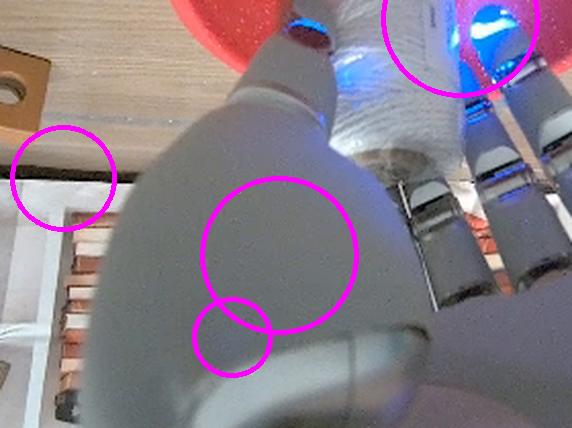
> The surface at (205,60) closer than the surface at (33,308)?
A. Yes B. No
A
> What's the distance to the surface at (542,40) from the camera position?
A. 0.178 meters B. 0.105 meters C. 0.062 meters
A
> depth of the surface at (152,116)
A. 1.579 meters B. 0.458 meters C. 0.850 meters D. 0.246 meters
B
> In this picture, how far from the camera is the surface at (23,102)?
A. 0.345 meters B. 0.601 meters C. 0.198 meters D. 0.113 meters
A
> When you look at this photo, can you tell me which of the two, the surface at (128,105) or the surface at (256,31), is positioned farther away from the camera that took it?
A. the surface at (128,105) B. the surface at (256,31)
A
